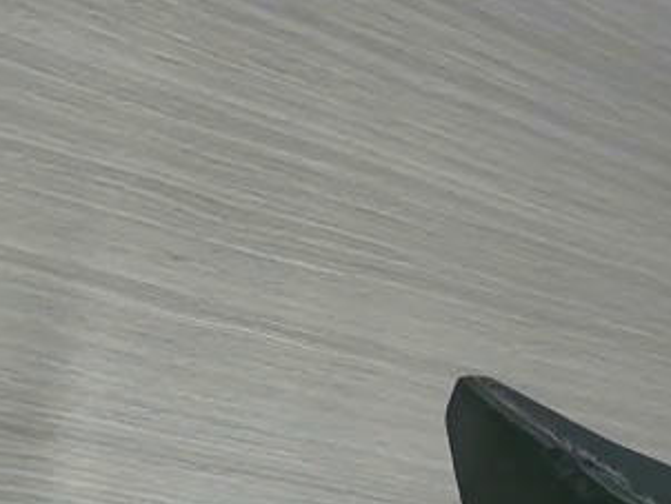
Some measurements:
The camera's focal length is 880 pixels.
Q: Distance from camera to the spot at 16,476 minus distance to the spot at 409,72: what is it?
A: -136 mm
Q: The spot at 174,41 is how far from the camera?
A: 392 mm
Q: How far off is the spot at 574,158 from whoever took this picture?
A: 501 mm
